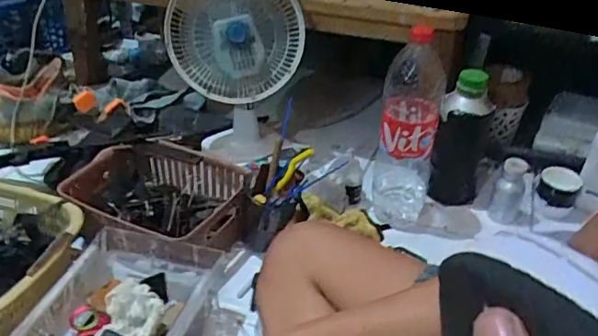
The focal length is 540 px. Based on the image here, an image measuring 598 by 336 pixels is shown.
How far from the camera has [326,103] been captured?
1173mm

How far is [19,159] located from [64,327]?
0.327 m

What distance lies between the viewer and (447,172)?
909 millimetres

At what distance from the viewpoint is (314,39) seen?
96.6 cm

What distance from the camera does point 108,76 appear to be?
127.2 centimetres

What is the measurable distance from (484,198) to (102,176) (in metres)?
0.644

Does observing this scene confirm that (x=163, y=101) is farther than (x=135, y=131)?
Yes

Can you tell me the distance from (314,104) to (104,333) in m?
0.675

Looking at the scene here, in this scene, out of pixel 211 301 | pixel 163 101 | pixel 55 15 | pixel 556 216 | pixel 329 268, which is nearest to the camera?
pixel 329 268

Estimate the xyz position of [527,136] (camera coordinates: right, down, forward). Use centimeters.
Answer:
(45.6, -6.3, 108.0)

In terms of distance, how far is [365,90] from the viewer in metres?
1.289

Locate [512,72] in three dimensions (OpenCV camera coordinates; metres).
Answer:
(0.398, -0.179, 1.007)

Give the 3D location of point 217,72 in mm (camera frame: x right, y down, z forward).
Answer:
(-129, -151, 856)

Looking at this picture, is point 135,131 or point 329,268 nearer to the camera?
point 329,268

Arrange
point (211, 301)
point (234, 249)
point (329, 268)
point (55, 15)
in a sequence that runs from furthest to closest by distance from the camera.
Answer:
point (55, 15)
point (234, 249)
point (211, 301)
point (329, 268)

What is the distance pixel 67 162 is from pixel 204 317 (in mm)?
410

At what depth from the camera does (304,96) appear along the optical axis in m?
1.081

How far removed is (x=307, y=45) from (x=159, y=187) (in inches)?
13.96

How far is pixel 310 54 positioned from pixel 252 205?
0.346 metres

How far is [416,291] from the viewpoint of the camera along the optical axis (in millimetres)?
489

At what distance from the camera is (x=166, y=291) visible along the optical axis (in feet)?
2.290

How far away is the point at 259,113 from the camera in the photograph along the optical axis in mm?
1032
